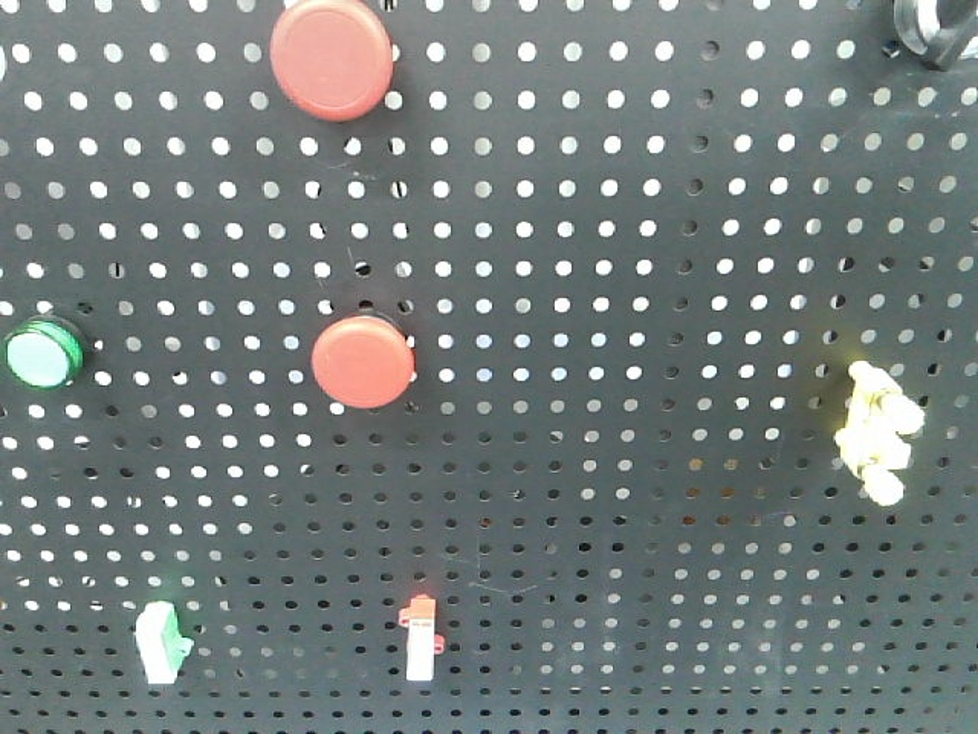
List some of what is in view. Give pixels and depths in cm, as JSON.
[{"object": "green round push button", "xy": [38, 354], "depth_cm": 29.5}, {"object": "yellow plastic valve handle", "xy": [873, 445], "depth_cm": 30.0}, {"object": "black perforated pegboard panel", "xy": [636, 260], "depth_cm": 29.4}]
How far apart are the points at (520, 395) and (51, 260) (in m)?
0.19
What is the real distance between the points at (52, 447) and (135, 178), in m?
0.13
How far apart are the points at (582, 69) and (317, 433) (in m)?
0.18
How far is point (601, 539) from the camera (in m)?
0.36
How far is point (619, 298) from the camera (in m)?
0.30
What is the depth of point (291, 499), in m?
0.34
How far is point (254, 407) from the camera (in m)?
0.32
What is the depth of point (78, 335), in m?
0.30
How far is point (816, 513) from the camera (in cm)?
35.1
